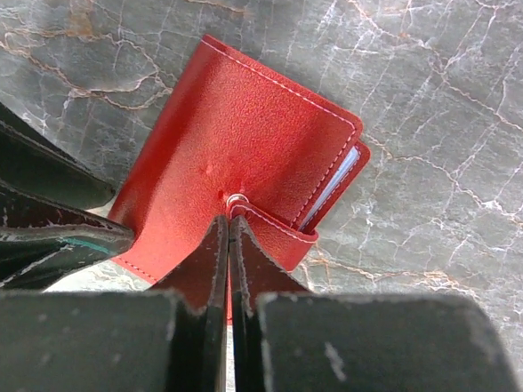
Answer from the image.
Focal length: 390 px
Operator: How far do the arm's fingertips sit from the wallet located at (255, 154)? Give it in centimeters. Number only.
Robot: 3
